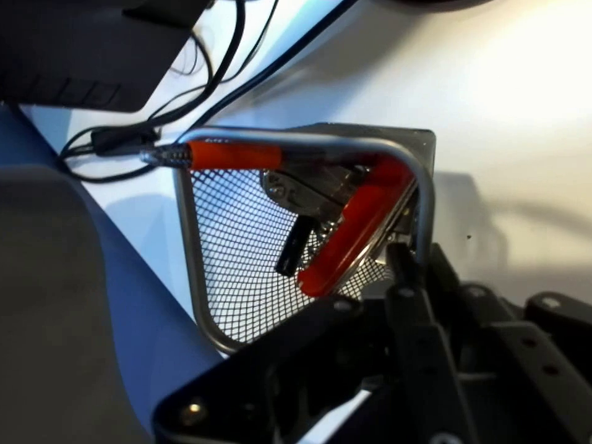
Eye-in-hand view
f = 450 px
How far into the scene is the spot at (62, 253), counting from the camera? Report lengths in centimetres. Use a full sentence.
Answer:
The distance between the lens and the spot at (62, 253) is 30.0 cm.
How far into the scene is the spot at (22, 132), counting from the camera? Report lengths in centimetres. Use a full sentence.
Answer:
The distance between the lens and the spot at (22, 132) is 59.4 cm.
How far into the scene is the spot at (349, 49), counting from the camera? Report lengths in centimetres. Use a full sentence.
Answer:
The distance between the lens and the spot at (349, 49) is 37.3 cm.
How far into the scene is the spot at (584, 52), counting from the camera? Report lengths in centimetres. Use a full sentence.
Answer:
The distance between the lens and the spot at (584, 52) is 28.8 cm.
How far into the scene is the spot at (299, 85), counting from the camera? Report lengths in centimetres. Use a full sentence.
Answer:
The distance between the lens and the spot at (299, 85) is 40.2 cm.
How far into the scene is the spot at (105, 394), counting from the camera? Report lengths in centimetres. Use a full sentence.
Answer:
The distance between the lens and the spot at (105, 394) is 31.8 cm.
